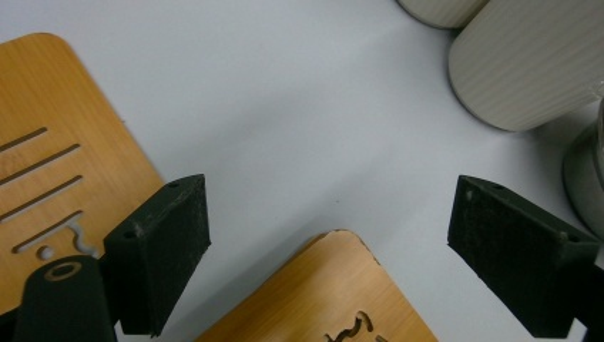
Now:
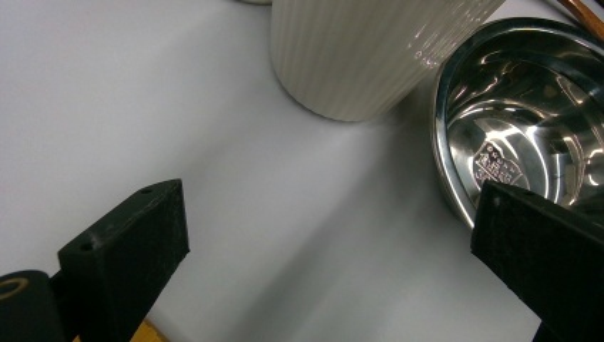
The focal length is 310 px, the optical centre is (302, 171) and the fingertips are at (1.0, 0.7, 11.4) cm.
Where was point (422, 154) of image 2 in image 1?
[553, 169]
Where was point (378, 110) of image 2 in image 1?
[525, 124]
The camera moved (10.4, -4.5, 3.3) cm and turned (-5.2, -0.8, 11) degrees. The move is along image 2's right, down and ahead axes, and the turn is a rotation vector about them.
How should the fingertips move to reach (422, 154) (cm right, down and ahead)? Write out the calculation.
In image 1: (553, 169)
Lens distortion: small
With the camera's turn undone = (553, 169) rotated by (5.2, 0.8, -11) degrees = (555, 91)
Parallax in x = 555 - 422 = 133 px
Pixels from centre = 555 - 302 = 253 px
Depth = (focal length * move right - pixels from centre * move ahead) / parallax = (310 * 10.4 - 253 * 3.3) / 133 = (3224 - 834.9) / 133 = 2389.1 / 133 = 18.0 cm
Right of the camera = (x - centre x) * depth / focal length = (422 - 302) * 18.0 / 310 = 7.0 cm
Down from the camera = (y - centre y) * depth / focal length = (154 - 171) * 18.0 / 310 = -1.0 cm
Offset = (right, down, depth) - fingertips = (7.0, -1.0, 18.0) - (1.0, 0.7, 11.4) = (6.0, -1.7, 6.6) cm
If I closed now, would that point be between the fingertips? no
